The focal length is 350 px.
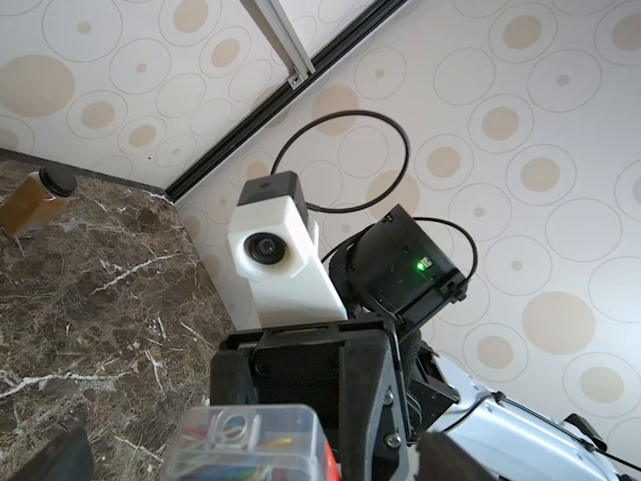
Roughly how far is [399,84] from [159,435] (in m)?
0.754

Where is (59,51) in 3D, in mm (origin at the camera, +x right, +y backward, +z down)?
(-359, -434, -246)

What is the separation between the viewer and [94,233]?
0.534 m

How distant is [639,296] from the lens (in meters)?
0.703

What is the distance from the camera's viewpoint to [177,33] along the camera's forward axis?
1.769ft

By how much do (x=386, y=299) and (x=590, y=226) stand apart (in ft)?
2.020

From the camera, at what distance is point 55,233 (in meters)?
0.461

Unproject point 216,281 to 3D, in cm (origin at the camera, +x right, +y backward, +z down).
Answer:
(-26.9, -87.0, 9.9)

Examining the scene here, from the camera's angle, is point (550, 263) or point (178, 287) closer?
point (178, 287)

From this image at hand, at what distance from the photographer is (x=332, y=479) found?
11.2 cm

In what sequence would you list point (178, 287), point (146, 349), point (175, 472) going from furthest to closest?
point (178, 287) > point (146, 349) > point (175, 472)

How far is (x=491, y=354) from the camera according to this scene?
74.5cm

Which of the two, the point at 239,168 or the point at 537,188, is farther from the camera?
the point at 239,168

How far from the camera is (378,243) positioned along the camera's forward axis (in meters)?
0.274

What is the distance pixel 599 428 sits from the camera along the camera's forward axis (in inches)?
27.94

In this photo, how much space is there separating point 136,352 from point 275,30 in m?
0.551

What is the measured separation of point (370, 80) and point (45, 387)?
780 millimetres

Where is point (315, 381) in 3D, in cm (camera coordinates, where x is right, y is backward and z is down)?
(-0.4, -19.0, 7.0)

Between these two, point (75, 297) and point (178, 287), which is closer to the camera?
point (75, 297)

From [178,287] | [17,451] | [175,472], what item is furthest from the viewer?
[178,287]

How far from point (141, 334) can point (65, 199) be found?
226 mm

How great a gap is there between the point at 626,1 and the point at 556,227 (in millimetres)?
368

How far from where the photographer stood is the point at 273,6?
22.27 inches
